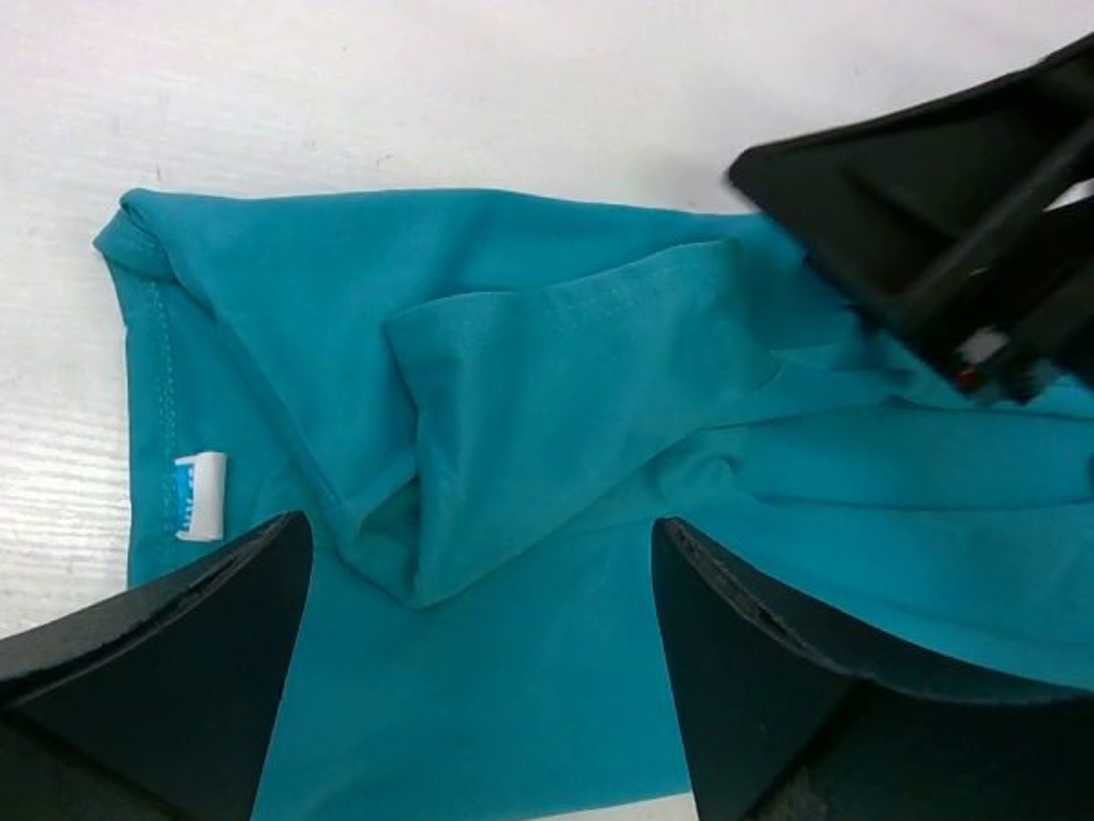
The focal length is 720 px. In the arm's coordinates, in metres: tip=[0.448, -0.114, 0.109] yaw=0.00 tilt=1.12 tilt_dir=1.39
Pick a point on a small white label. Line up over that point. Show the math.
Small white label: pixel (197, 497)
Going straight down, the gripper lands at: (405, 547)
Gap right in the image ≈ -0.060 m
Gap up in the image ≈ 0.013 m
Image right, in the arm's axes = (cos(yaw), sin(yaw)) = (cos(0.00), sin(0.00)) = (1.000, 0.000)
Image up, in the arm's axes = (-sin(yaw), cos(yaw)) = (0.000, 1.000)
Move = gap right × image right + gap up × image up = -0.060 × (1.000, 0.000) + 0.013 × (0.000, 1.000) = (-0.060, 0.013) m
Target = tip + move = (0.448, -0.114) + (-0.060, 0.013) = (0.388, -0.101) m
Distance to move = √((-0.060)² + 0.013²) = 0.061 m
Lined up to begin with (within 0.02 m)? 0.061 ≥ 0.02, so no
